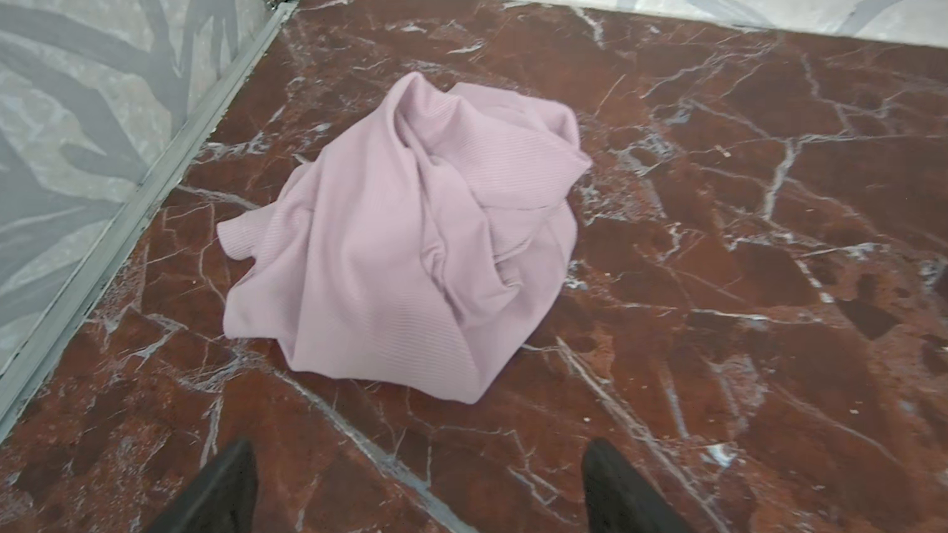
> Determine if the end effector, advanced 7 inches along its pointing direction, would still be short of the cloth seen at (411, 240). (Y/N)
N
